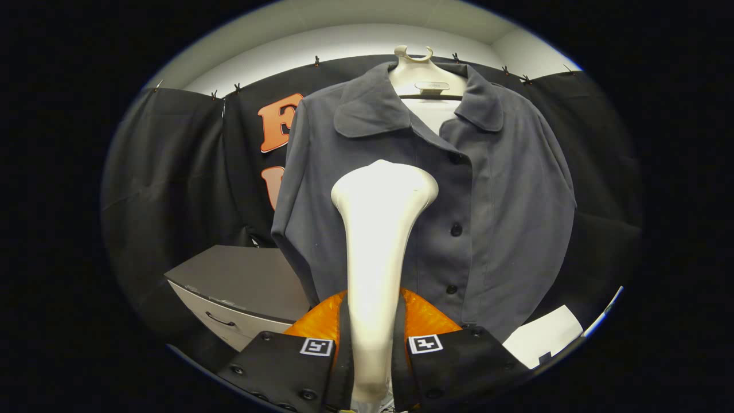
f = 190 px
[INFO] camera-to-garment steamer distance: 0.118 meters
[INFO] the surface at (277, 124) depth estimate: 0.847 meters
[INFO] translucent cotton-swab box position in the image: not visible
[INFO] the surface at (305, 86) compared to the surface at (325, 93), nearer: the surface at (325, 93)
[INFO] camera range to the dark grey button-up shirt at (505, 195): 0.198 meters
